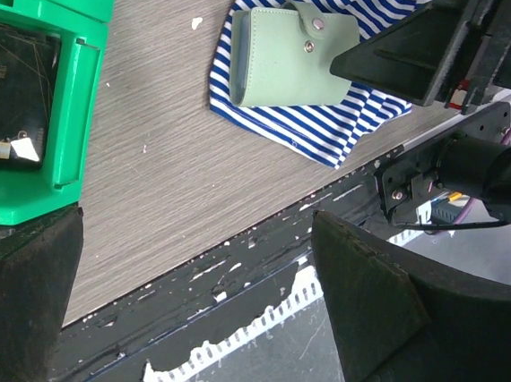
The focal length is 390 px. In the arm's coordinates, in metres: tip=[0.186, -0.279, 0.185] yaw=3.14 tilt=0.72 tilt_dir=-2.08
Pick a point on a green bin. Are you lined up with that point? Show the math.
Green bin: pixel (82, 87)
Going straight down, the gripper lands at: (113, 141)
Error right in the picture ≈ -0.025 m
Error up in the picture ≈ 0.043 m
Picture right, in the arm's axes = (cos(yaw), sin(yaw)) = (cos(3.14), sin(3.14)) = (-1.000, 0.002)
Picture up, in the arm's axes = (-sin(yaw), cos(yaw)) = (-0.002, -1.000)
Move = error right · picture right + error up · picture up = -0.025 · (-1.000, 0.002) + 0.043 · (-0.002, -1.000) = (0.025, -0.043) m
Target = tip + move = (0.186, -0.279) + (0.025, -0.043) = (0.211, -0.322) m
Distance to move = √(0.025² + (-0.043)²) = 0.050 m
Lined up (within 0.02 m)? 0.050 ≥ 0.02, so no
